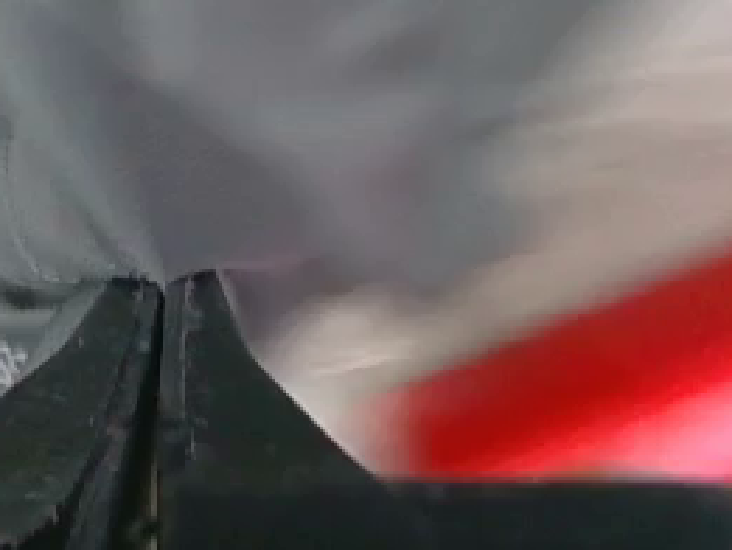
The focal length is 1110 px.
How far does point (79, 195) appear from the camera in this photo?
27.8 centimetres

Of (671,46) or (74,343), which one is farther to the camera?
(671,46)

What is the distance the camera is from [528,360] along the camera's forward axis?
1.222 feet

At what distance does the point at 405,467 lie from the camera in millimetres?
355

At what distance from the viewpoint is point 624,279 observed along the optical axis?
0.388m

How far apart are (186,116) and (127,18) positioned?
30 millimetres

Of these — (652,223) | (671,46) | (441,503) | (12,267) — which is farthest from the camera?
(652,223)

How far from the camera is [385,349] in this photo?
0.374 metres

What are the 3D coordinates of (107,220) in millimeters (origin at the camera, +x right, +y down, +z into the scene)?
(-66, -14, 278)

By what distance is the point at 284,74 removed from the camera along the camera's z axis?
29.6 cm

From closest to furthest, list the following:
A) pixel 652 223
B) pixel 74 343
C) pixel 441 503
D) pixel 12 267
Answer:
pixel 441 503 < pixel 74 343 < pixel 12 267 < pixel 652 223

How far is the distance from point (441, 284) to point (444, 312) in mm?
19

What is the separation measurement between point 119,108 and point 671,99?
0.182 metres

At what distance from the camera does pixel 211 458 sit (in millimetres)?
82

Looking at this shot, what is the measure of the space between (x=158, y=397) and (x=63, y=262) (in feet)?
0.642

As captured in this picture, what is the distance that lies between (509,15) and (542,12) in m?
0.011

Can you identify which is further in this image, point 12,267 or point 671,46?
point 671,46

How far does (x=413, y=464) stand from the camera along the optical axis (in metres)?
0.347

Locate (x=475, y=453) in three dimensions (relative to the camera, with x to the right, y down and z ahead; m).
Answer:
(0.030, 0.050, 0.330)

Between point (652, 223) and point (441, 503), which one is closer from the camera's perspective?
point (441, 503)

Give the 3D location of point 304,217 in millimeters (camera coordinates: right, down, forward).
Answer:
(-17, -16, 307)

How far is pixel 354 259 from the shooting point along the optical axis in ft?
1.061

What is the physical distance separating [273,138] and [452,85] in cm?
6.0
